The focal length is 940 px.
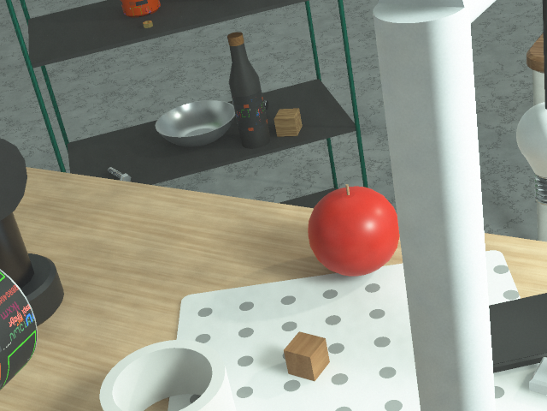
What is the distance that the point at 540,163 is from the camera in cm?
38.2

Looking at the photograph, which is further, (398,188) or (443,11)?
(398,188)

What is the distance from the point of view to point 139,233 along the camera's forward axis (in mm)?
989

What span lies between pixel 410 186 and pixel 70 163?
175.0 cm

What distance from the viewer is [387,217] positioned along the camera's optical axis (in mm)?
820

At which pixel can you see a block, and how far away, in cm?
(307, 356), 73.1 cm

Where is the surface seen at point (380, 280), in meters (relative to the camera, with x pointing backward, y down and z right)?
(-0.842, 0.067, 0.096)

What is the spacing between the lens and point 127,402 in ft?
2.386

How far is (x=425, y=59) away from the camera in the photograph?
0.263 meters

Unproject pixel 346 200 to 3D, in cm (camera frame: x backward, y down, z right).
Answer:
(-82.2, -0.4, 6.4)

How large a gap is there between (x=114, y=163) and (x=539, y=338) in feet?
4.382

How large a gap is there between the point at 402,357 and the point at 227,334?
15.6cm

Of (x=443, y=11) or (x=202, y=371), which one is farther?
(x=202, y=371)

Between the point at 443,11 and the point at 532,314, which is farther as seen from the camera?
the point at 532,314

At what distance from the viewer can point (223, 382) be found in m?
0.687

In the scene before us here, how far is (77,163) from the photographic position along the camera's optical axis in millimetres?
1966

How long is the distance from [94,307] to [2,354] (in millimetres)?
426

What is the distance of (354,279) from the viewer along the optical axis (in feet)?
2.790
